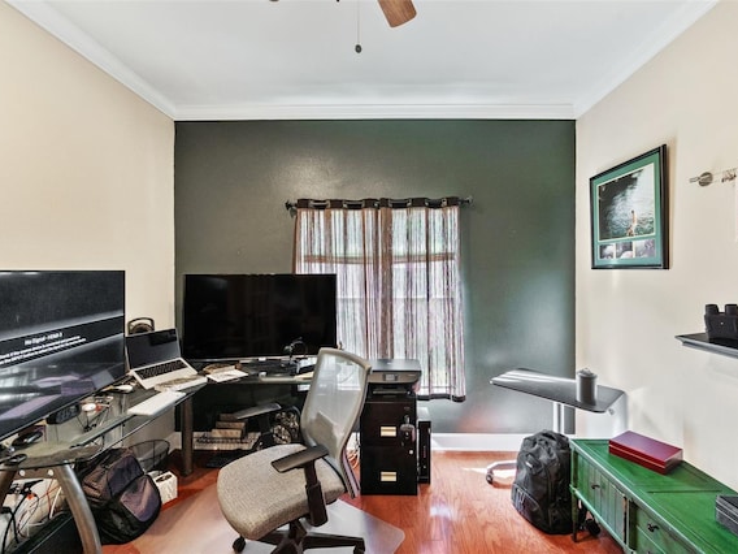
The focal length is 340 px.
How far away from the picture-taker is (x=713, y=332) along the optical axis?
136 centimetres

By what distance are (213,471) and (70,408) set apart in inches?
45.6

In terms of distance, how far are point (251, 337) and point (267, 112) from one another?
179 centimetres

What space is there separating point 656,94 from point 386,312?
217 cm

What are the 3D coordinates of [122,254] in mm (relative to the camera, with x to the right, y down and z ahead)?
(-1654, -154, 2372)

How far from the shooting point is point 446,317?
2.70m

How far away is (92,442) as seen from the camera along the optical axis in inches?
60.1

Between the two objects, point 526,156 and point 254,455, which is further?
point 526,156

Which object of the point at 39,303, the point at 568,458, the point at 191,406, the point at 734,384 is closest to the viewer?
the point at 734,384

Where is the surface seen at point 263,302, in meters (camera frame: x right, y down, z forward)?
(-0.79, 0.19, 2.59)

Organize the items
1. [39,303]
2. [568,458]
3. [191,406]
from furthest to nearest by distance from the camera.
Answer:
[191,406] → [568,458] → [39,303]

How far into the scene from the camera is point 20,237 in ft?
5.69

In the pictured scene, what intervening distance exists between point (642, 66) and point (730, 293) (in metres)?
1.42

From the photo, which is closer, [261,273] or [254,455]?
[254,455]

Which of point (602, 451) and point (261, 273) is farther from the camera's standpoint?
point (261, 273)

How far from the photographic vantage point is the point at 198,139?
2877 millimetres

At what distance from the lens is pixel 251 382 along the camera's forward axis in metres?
2.31

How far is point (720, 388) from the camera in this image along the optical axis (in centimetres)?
146

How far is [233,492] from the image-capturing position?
155cm

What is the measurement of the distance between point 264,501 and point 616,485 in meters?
1.61

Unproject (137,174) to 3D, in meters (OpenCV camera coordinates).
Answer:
(-1.65, -0.73, 2.51)

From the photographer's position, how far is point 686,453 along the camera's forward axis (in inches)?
64.0

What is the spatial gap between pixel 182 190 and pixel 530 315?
10.0 ft
